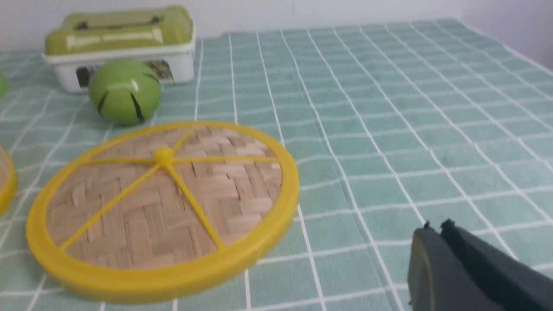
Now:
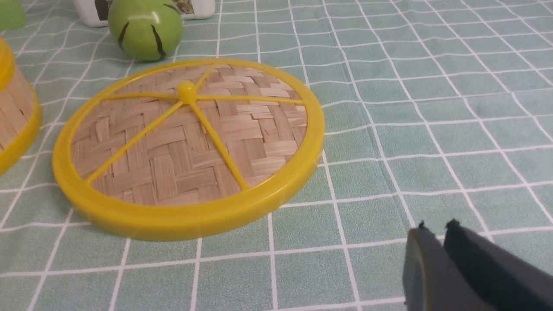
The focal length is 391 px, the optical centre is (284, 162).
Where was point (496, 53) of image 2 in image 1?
[457, 107]
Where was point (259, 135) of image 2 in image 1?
[235, 194]
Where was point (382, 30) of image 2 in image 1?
[351, 89]
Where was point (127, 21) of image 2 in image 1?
[106, 90]
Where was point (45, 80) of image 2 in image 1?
[24, 147]
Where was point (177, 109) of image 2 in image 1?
[153, 172]
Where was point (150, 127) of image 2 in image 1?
[126, 189]
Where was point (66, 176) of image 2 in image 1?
[40, 243]
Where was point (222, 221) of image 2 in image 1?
[198, 282]
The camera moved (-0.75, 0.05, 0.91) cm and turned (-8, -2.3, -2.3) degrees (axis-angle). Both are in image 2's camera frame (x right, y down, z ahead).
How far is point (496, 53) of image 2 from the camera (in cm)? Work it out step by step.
Match in image 1: (457, 107)
Lens distortion: small
Corrected for the turn = (457, 107) rotated by (8, 2.3, 2.3) degrees = (485, 56)
Disparity in x = 485 - 496 = -11 px
Pixels from centre = 485 - 284 = 201 px
Depth = (focal length × move right - pixels from centre × move ahead) / disparity = (391 × (-0.75) - 201 × 0.91) / (-11) = (-293.25 - 182.91) / (-11) = -476.16 / (-11) = 43.3 cm
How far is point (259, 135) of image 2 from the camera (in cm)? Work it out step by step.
Match in image 1: (235, 194)
Lens distortion: small
Corrected for the turn = (235, 194) rotated by (8, 2.3, 2.3) degrees = (251, 138)
Disparity in x = 251 - 259 = -8 px, too small to triangulate
Estimated depth ≈ 30.5 cm
